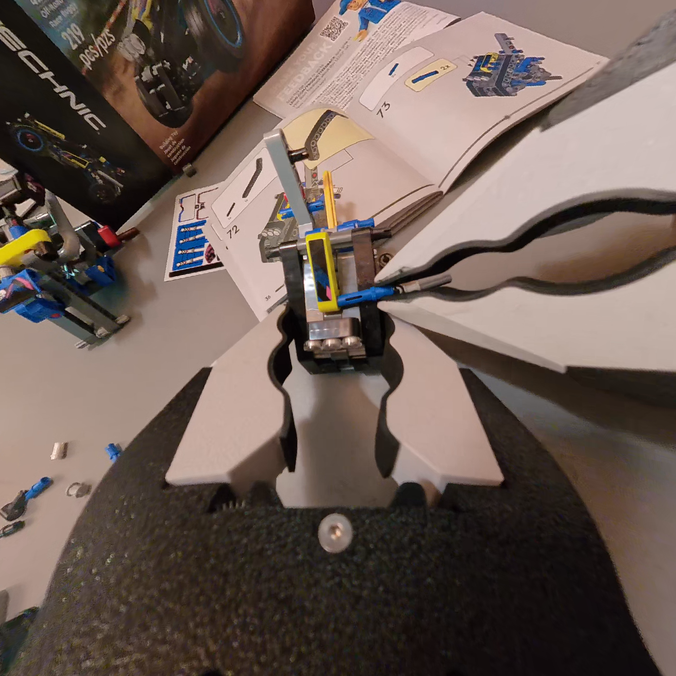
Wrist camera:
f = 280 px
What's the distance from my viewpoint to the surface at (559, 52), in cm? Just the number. 17.9
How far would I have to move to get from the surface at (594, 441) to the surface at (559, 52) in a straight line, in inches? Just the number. 9.2
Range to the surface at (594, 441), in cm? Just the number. 11.9
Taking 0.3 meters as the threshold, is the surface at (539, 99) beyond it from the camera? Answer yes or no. No.
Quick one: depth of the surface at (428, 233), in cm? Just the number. 9.2
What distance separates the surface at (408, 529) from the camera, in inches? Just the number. 2.0
